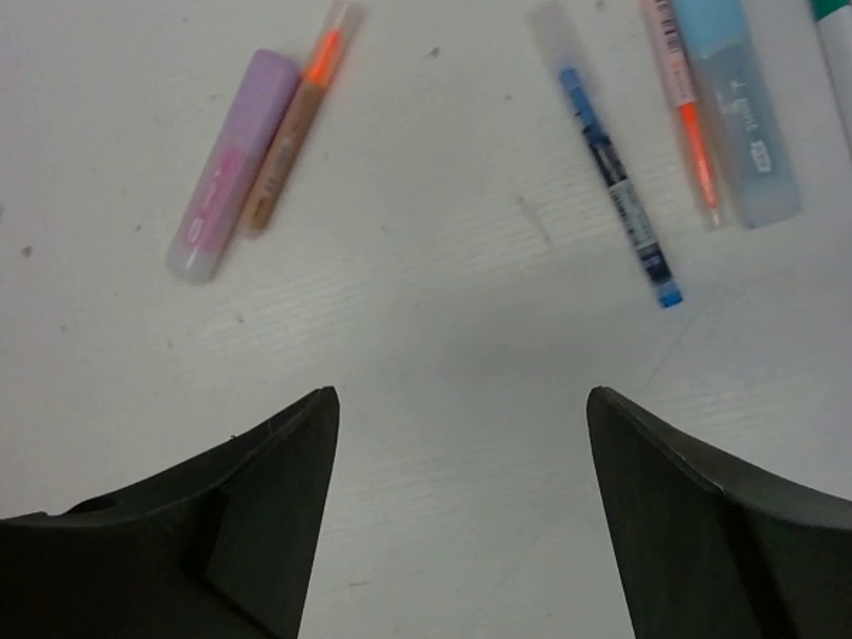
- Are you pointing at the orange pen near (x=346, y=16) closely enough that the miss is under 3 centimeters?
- No.
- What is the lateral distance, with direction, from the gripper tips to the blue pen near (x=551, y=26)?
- To line the gripper up with the blue pen near (x=551, y=26), it needs to move 3.8 centimeters right.
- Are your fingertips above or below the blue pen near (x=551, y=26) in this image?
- The fingertips appear below the blue pen near (x=551, y=26) in the image.
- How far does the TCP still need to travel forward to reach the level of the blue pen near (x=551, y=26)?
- Along the tool axis, the blue pen near (x=551, y=26) sits beyond the tool tip by 16.8 centimeters.
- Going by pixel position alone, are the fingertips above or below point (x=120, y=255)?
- The fingertips appear below point (x=120, y=255) in the frame.
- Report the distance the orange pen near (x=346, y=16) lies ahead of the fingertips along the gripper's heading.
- The forward distance from the fingertips along the gripper's pointing direction to the orange pen near (x=346, y=16) is 18.3 centimeters.
